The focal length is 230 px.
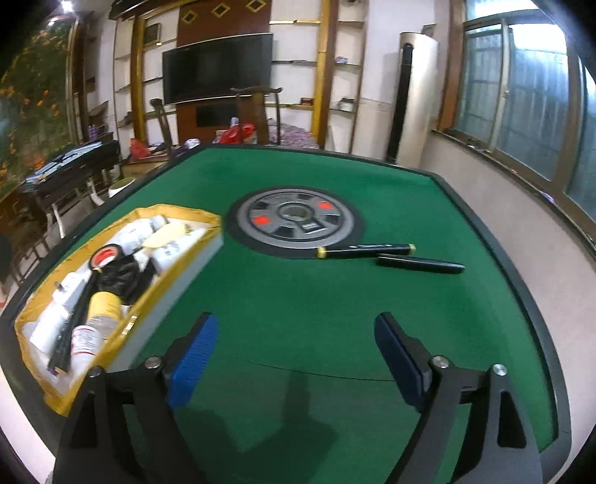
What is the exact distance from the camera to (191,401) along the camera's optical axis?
0.147m

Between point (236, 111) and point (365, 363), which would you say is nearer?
point (365, 363)

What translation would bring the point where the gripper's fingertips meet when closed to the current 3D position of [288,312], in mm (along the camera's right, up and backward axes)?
(-9, -28, -104)

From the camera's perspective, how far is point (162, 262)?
23.4 centimetres

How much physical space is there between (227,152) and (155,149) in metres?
2.187

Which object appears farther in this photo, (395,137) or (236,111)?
(236,111)

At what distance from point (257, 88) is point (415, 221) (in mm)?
1479

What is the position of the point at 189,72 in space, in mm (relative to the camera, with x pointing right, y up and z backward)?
(-1106, 1834, -1634)

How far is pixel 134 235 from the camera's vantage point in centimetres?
26.8

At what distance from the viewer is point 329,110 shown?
6.190ft

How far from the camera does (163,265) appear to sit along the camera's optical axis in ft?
0.771

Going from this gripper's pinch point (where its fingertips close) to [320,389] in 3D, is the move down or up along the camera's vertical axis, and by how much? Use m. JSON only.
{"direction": "down", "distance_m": 0.082}

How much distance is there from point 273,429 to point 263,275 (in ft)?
0.575

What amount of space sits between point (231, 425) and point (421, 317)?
0.743ft

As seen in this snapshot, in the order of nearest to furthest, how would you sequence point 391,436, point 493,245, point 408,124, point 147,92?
point 391,436 < point 493,245 < point 408,124 < point 147,92

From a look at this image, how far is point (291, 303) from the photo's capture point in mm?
242

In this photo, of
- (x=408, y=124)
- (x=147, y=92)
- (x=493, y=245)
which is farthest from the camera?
(x=147, y=92)

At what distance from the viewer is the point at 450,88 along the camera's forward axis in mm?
1251

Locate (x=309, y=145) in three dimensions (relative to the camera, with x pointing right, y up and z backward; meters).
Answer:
(0.121, 0.970, -1.959)

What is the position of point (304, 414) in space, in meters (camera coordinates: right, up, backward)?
(0.007, -0.133, -0.151)

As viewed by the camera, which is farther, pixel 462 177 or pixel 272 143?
pixel 272 143

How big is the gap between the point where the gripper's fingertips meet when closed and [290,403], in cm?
9.4

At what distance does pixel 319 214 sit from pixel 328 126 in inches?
78.97

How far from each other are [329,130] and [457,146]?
49.14 inches

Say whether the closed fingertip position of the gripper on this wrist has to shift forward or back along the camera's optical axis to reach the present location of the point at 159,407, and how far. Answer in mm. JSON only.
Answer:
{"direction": "back", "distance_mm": 81}

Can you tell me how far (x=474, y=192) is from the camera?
114.2cm

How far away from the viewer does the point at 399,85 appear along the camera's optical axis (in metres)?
1.390
